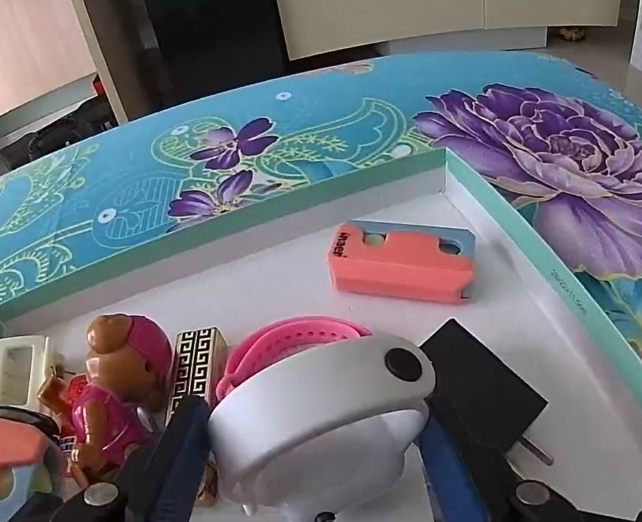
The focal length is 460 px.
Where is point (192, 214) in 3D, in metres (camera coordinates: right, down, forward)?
(-0.085, -0.031, 0.296)

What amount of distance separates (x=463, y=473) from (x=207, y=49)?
128.6cm

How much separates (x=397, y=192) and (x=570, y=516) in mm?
218

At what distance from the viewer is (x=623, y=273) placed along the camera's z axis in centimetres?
20.6

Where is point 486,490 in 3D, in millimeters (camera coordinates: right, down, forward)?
(32, 43, 76)

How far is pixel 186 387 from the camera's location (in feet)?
0.609

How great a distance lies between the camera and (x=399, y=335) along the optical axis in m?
0.207

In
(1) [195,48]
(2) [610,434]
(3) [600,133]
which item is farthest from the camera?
(1) [195,48]

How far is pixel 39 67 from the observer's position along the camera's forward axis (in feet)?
3.836

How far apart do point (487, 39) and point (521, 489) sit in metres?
1.625

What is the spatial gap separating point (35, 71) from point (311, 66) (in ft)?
2.926

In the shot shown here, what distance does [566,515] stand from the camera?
0.065 metres

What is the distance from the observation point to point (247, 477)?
96 mm

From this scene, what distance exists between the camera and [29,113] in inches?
54.80

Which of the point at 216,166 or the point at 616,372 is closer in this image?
the point at 616,372

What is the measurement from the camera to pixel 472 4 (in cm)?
123.6

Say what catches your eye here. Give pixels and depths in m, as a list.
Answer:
- black plug (486,383): 0.154 m
- white rounded gadget (321,432): 0.091 m
